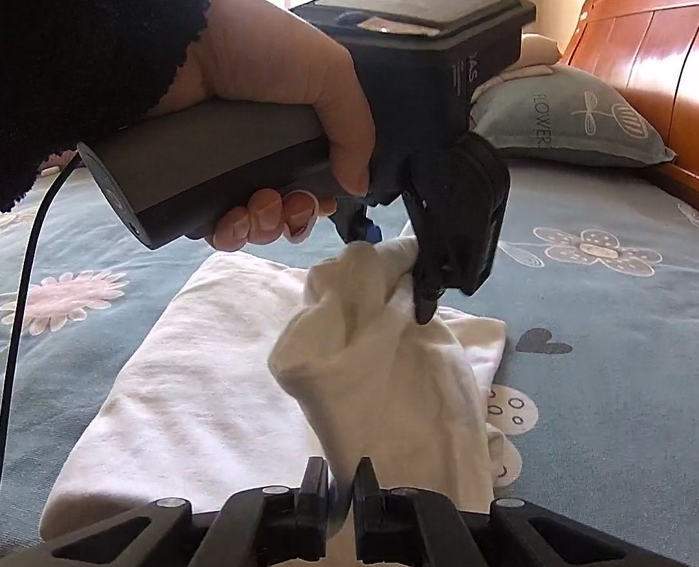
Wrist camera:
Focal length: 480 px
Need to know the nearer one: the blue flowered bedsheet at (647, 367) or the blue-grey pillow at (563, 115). I'd say the blue flowered bedsheet.
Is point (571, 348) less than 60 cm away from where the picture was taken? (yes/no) yes
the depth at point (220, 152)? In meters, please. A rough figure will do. Around 0.13 m.
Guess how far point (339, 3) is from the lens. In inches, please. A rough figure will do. Maybe 7 in.
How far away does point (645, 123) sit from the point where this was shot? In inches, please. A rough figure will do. Depth: 33 in.
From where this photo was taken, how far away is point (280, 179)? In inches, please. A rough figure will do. 6 in.
